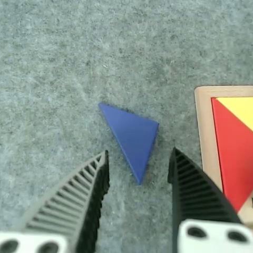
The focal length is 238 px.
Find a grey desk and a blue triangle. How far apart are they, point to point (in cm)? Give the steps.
Grey desk: pixel (29, 52), depth ≈ 18.9 cm
Blue triangle: pixel (130, 138), depth ≈ 17.4 cm
Gap in the image plane ≈ 10.4 cm
Depth gap = 18.9 - 17.4 = 1.5 cm
Distance = √(gap in the image plane² + depth gap²) = √(10.4² + 1.5²) = 10.5 cm
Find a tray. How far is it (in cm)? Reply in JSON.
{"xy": [202, 121], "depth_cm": 19.0}
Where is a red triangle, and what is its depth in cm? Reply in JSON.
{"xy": [235, 153], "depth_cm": 18.5}
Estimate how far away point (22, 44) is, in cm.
19.0
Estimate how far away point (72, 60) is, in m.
0.193
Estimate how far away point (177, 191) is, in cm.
9.8
